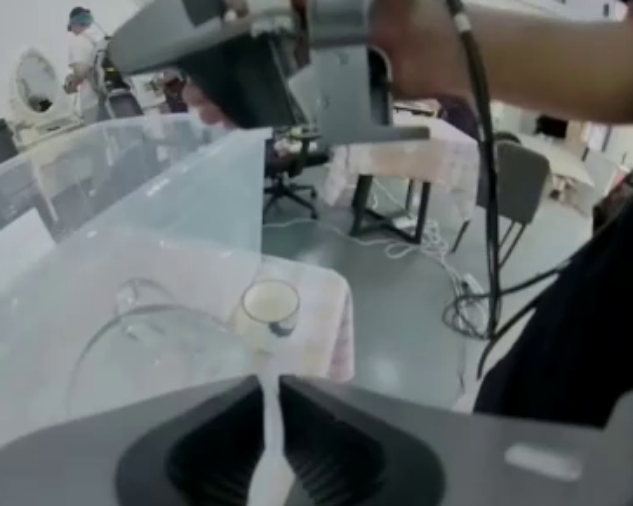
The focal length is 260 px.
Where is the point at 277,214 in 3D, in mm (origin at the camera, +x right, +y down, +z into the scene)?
(-294, -295, 1972)

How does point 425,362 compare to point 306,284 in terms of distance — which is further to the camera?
point 425,362

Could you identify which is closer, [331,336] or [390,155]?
[331,336]

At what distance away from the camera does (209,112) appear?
15.5 cm

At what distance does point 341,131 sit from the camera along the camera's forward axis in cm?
13.7

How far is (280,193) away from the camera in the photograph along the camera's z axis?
2.060 meters

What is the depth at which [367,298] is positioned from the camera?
1.415m

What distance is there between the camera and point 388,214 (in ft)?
6.639

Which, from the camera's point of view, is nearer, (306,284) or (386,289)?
(306,284)

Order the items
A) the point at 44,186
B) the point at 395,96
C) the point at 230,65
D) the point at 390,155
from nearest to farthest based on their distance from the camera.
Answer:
1. the point at 230,65
2. the point at 395,96
3. the point at 44,186
4. the point at 390,155

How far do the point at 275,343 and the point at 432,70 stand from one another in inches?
13.99

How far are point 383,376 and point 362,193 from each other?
1.087 metres

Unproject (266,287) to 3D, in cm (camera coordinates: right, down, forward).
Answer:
(-6.9, 5.0, 36.4)

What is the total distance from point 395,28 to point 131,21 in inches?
5.44

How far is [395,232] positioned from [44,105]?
3.408 m

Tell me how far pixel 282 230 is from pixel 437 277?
105.0 cm

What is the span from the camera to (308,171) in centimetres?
255.4

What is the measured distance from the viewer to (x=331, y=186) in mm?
1450

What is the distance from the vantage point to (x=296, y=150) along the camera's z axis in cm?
173.4

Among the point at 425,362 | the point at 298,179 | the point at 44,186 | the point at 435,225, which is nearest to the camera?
the point at 44,186

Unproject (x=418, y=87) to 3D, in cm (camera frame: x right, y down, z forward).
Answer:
(6.2, -9.5, 13.7)

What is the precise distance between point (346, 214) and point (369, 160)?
0.712 m

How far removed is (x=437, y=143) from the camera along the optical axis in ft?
4.119
